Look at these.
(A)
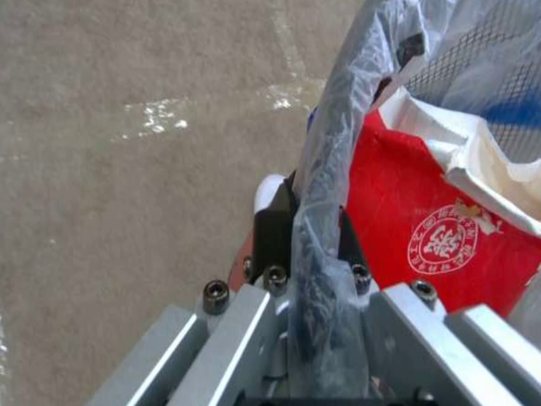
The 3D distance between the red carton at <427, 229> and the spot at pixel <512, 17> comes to 9 centimetres.
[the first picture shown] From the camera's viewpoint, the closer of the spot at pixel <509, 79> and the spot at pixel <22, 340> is the spot at pixel <509, 79>.
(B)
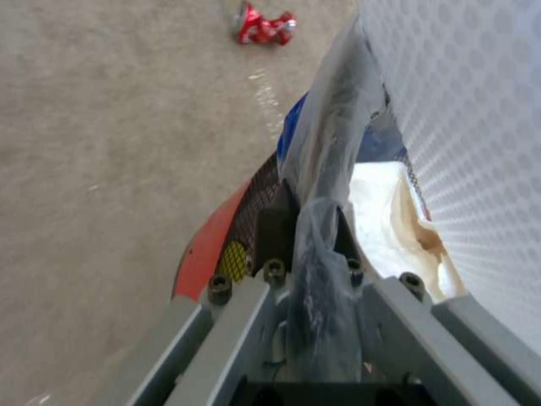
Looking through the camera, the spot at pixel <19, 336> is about 30 centimetres away.
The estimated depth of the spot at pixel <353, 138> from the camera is 11 centimetres.
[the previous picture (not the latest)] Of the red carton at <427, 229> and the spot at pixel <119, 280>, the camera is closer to the red carton at <427, 229>.
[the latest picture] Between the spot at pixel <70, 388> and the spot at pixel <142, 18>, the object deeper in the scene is the spot at pixel <142, 18>.
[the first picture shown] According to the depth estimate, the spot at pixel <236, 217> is 48 centimetres from the camera.
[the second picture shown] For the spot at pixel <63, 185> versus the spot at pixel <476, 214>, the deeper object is the spot at pixel <63, 185>.
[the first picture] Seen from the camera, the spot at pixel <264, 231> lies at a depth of 11 centimetres.
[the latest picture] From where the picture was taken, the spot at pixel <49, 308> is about 31 centimetres away.
